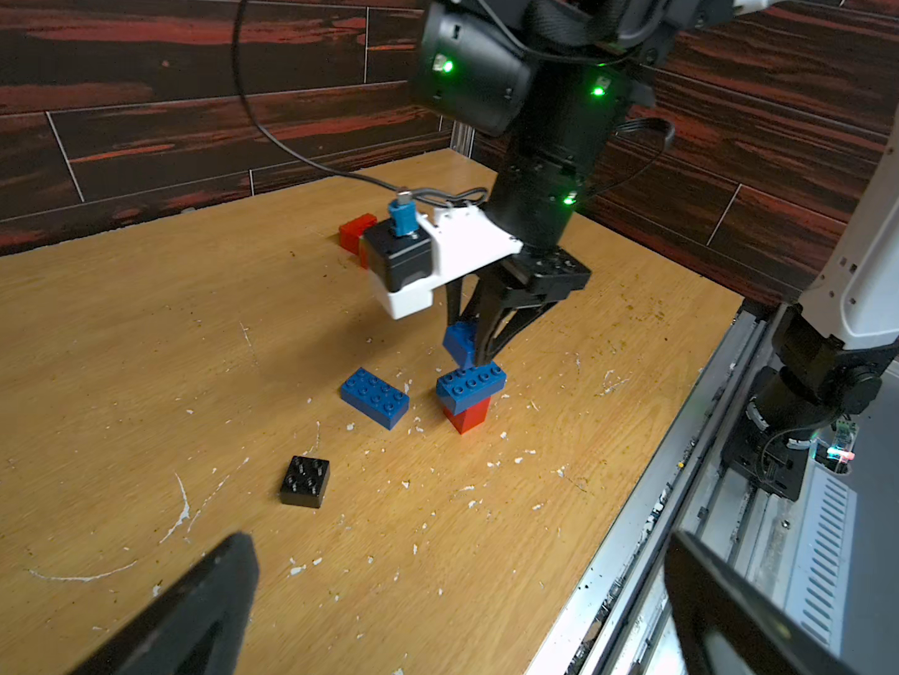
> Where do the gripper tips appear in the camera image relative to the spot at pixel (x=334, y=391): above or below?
In the camera image, the gripper tips are below the spot at pixel (x=334, y=391).
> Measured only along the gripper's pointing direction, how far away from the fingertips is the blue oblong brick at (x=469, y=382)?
258mm from the fingertips.
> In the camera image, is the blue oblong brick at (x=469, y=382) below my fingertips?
No.
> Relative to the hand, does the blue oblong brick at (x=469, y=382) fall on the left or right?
Looks like right.
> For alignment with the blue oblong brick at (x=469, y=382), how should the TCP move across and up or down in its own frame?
It's 19mm right and 143mm down.
